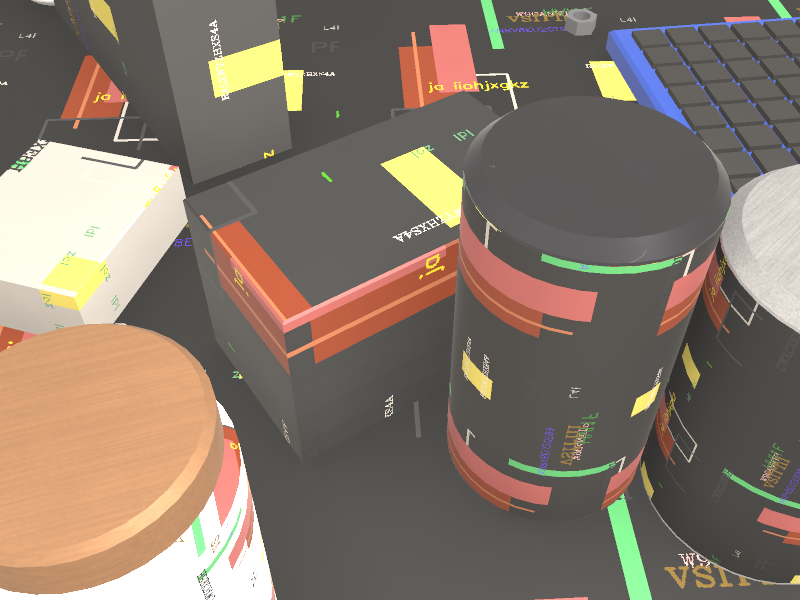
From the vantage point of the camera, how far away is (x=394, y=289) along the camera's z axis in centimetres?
26.1

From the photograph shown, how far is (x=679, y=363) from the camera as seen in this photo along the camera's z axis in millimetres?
245

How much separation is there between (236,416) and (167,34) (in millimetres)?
159

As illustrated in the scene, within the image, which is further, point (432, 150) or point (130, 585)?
point (432, 150)

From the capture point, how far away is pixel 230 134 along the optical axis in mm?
393

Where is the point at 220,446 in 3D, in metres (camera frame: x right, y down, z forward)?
(-0.038, 0.031, 0.180)

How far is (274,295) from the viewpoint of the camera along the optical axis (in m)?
0.248

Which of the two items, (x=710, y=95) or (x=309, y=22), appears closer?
(x=710, y=95)

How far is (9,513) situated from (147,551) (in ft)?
0.086

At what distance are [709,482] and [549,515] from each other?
5.1 centimetres

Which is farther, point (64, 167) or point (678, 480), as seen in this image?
point (64, 167)

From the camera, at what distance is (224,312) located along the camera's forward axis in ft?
0.975

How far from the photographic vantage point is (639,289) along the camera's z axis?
0.197 meters

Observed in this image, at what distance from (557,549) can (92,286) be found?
19.1 cm

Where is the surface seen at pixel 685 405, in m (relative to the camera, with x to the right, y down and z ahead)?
(0.081, 0.030, 0.242)

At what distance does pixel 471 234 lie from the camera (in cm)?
21.3

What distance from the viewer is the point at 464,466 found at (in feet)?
0.910
